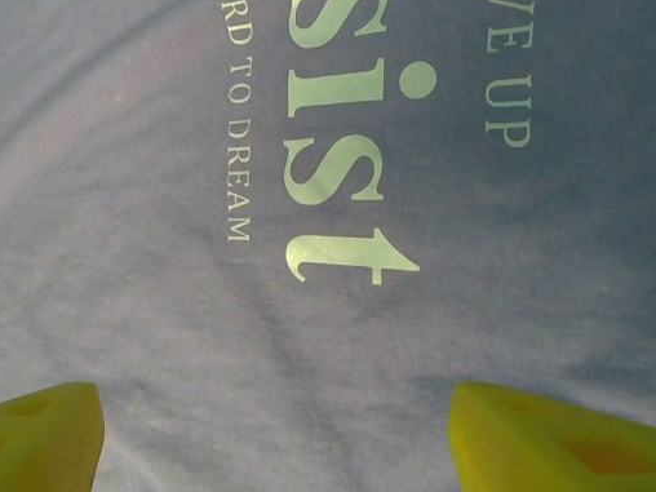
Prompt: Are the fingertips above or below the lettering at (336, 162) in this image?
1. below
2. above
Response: 1. below

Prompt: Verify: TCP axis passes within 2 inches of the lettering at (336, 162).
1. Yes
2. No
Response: 1. Yes

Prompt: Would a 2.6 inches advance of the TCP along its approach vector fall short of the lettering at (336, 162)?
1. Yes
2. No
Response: 1. Yes

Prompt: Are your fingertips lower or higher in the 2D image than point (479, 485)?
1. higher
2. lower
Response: 1. higher

